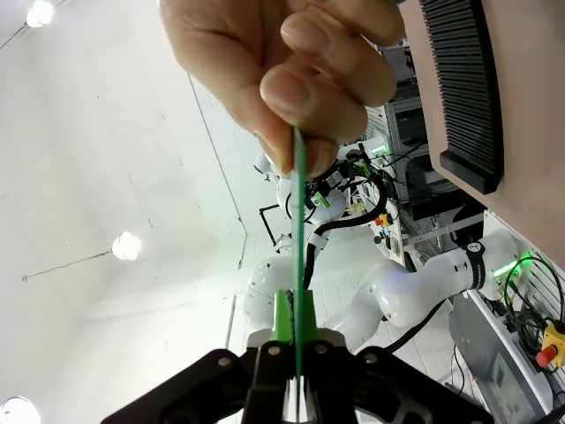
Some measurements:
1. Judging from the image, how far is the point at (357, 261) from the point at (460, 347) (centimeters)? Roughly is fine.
327 cm.
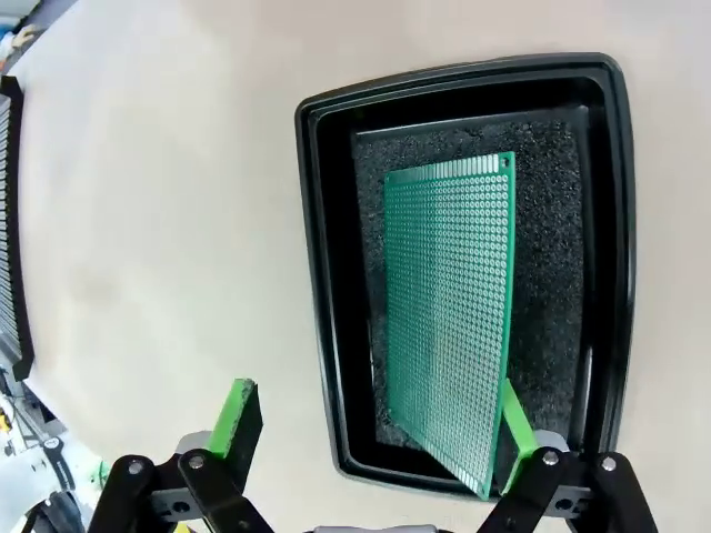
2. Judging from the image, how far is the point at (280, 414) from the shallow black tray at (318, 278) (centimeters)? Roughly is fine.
12 cm.
